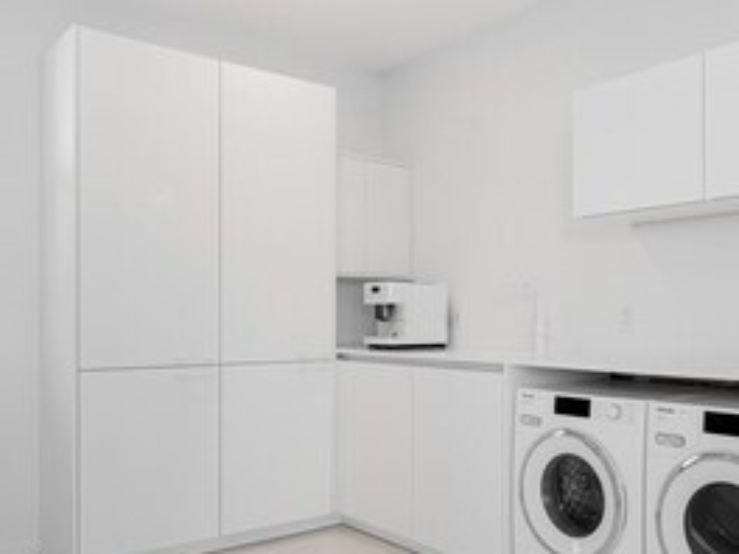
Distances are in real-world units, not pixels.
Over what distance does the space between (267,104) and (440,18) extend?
1067 mm

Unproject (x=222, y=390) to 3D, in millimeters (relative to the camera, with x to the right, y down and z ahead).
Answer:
(-646, 534, 3435)

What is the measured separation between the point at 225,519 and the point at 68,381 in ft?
2.98

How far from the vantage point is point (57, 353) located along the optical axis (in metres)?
3.33

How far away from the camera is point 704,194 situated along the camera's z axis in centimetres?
245

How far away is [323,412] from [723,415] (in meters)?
2.13

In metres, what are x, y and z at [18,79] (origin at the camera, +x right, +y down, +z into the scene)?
(-1.53, -0.87, 3.60)

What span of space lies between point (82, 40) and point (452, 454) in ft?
7.47

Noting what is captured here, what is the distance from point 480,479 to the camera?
9.47 ft

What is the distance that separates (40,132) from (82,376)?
1209mm

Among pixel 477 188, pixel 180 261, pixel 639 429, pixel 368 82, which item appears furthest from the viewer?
pixel 368 82

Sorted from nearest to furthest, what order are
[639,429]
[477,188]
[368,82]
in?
[639,429]
[477,188]
[368,82]

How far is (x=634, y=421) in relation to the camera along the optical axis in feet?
7.46

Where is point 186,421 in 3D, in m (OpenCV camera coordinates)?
(-0.78, 0.65, 3.33)

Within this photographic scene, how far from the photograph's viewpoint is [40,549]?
351 centimetres

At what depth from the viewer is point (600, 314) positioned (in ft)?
10.6

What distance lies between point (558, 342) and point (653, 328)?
1.84 ft

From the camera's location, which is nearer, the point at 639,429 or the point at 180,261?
the point at 639,429

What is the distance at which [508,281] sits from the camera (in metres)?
3.76

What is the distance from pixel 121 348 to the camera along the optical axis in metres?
3.22

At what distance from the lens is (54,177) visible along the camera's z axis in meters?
3.45

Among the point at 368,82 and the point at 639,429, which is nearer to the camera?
the point at 639,429
